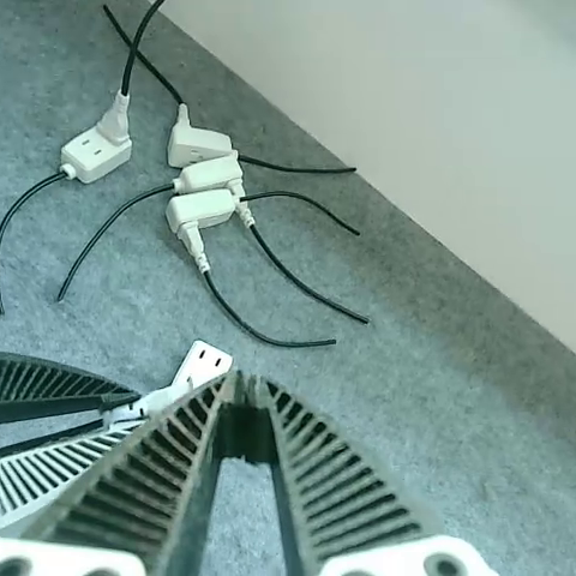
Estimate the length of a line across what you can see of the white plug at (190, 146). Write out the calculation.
Actual size ≈ 3.7 cm
Opposite edges: (176, 167), (203, 130)
Apparent size = √((203 - 176)² + (167 - 130)²) = 46 px
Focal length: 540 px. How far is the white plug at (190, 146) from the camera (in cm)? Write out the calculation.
Depth = focal length · actual size / apparent size = 540 · 3.7 / 46 = 43.4 cm
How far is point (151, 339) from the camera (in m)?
0.376
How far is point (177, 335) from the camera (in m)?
0.385
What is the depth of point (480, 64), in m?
0.409
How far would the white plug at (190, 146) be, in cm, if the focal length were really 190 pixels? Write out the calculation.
Depth = focal length · actual size / apparent size = 190 · 3.7 / 46 = 15.3 cm
